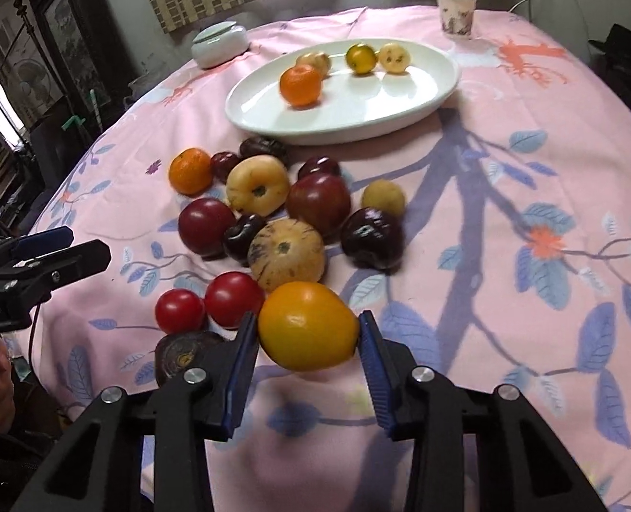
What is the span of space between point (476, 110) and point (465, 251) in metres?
0.170

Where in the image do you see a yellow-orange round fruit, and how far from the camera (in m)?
[309,325], 0.103 m

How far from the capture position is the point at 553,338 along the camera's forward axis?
4.36 inches

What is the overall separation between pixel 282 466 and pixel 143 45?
1.921 meters

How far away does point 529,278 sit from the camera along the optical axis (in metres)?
0.136

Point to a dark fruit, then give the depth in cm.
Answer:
(184,351), 13.8 cm

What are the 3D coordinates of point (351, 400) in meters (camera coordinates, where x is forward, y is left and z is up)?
(0.120, -0.016, -0.064)

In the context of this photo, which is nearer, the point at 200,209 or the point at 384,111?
the point at 200,209

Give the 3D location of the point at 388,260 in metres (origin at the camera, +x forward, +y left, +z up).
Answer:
(0.154, -0.039, -0.002)

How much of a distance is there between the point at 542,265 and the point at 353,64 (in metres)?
0.293

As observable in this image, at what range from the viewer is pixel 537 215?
15.3 centimetres

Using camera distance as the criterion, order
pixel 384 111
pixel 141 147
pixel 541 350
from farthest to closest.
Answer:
pixel 141 147 → pixel 384 111 → pixel 541 350

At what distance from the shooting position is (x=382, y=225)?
0.503 ft

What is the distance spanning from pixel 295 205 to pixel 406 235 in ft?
0.231

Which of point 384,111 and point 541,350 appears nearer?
point 541,350

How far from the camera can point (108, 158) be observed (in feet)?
1.268

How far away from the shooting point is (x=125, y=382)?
144mm

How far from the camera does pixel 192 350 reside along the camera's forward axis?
13.9 centimetres

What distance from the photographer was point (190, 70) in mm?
570
